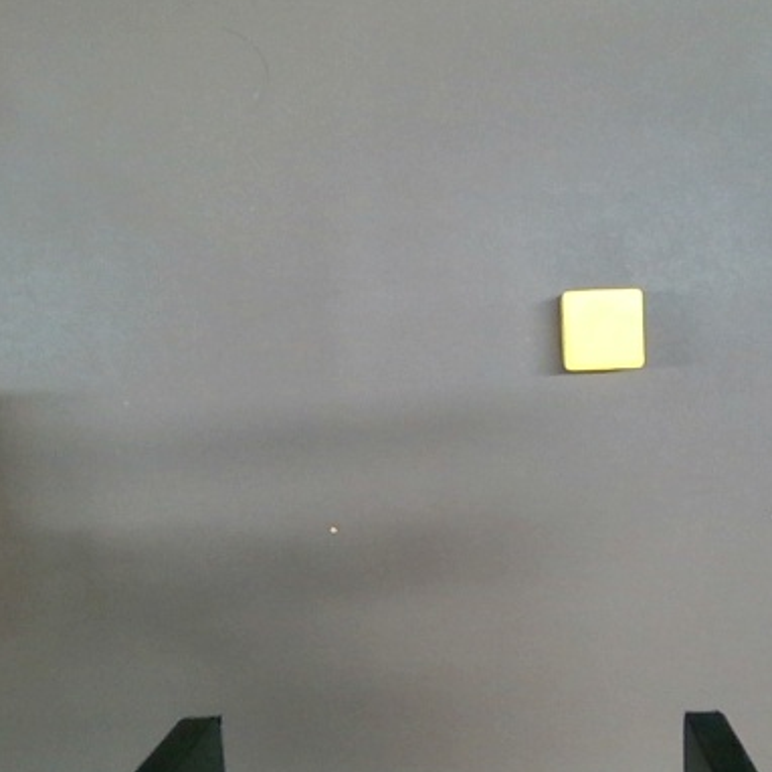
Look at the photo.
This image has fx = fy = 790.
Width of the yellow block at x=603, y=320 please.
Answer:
5cm
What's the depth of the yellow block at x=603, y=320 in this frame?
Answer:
48cm
